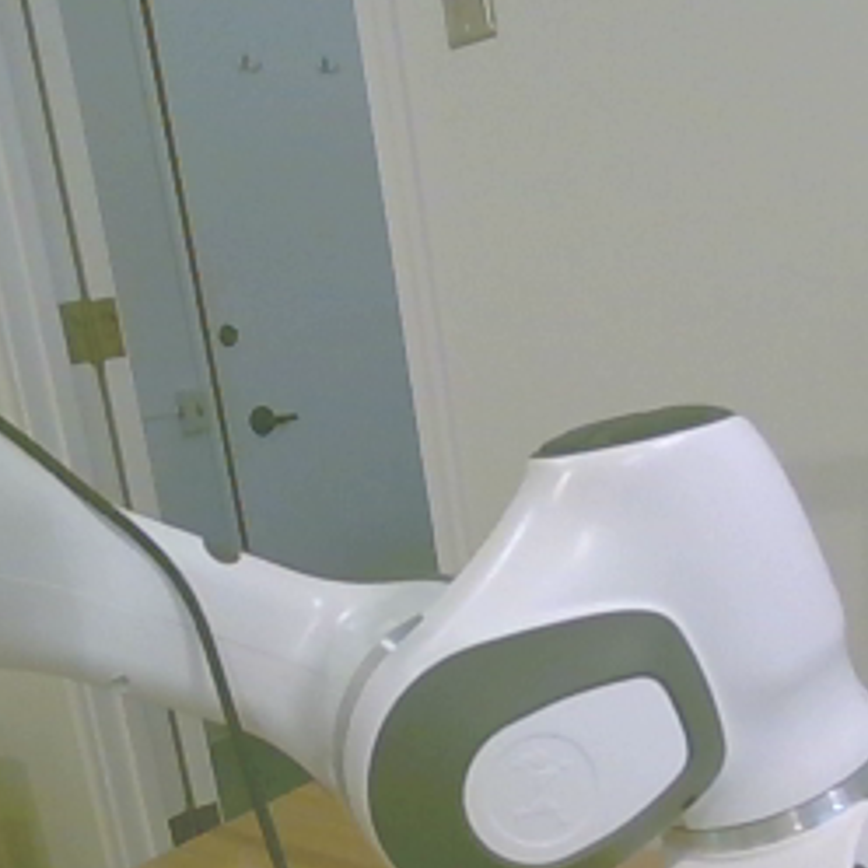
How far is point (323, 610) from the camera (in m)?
0.503
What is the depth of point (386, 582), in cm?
52.5
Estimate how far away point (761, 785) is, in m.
0.440
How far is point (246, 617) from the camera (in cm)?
49.0
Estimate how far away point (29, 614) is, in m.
0.444
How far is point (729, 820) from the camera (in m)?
0.446
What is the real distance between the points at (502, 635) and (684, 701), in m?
0.058
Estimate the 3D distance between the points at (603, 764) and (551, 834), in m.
0.026
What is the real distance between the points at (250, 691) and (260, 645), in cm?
1.7
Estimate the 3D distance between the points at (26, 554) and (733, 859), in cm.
24.6
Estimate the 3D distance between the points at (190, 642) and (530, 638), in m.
0.142
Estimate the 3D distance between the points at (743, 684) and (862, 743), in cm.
5.2
